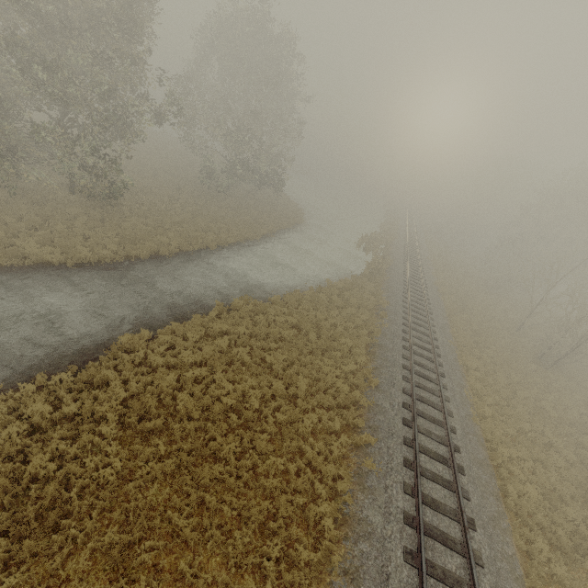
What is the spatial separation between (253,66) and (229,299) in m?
23.1

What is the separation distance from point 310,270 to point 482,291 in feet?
75.1

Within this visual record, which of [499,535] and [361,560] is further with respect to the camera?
[499,535]

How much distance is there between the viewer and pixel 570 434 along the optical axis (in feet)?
55.1

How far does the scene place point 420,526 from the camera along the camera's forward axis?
8.90 m

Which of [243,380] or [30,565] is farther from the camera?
[243,380]

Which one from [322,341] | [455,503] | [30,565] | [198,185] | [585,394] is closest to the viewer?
[30,565]

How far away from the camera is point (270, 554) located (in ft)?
25.3

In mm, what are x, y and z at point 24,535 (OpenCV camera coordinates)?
(-6119, 5473, 6672)

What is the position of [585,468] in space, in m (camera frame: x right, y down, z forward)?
(14.74, 8.79, 14.85)

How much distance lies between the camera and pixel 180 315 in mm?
14859

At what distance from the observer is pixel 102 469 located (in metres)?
8.33

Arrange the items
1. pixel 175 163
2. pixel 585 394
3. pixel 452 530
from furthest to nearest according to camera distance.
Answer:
1. pixel 175 163
2. pixel 585 394
3. pixel 452 530

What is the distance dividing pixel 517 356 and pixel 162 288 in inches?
1007

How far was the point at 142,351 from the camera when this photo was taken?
11.5 metres

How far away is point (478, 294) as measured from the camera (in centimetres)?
3319

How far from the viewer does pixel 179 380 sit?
11.6m

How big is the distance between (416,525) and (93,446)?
10068mm

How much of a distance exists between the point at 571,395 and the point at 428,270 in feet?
57.1

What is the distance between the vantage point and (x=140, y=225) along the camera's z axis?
20375mm

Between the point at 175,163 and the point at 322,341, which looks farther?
the point at 175,163
